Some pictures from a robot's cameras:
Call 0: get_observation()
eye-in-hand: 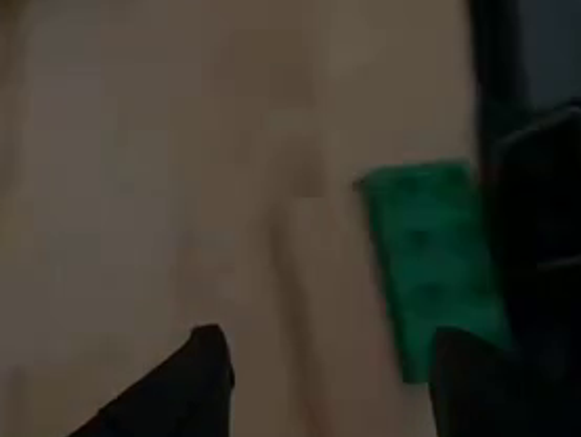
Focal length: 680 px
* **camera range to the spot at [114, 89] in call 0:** 8.1 inches.
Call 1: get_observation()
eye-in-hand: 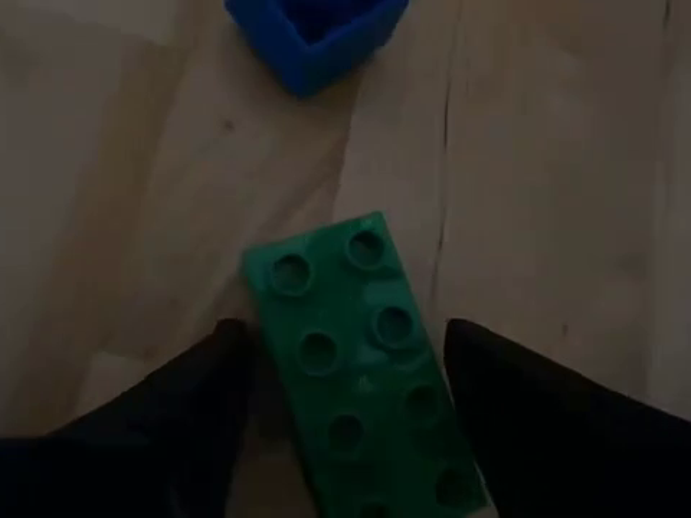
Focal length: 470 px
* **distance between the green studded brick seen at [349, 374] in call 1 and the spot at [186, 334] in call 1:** 1.5 inches.
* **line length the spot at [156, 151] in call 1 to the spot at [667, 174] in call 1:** 5.5 inches.
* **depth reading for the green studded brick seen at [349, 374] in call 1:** 3.8 inches.
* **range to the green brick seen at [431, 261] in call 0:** 8.0 inches.
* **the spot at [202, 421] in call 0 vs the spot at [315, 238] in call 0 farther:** The spot at [315, 238] in call 0.
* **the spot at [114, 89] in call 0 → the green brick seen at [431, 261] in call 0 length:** 4.3 inches.
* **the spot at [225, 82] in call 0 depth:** 8.5 inches.
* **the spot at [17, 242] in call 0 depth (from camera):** 7.4 inches.
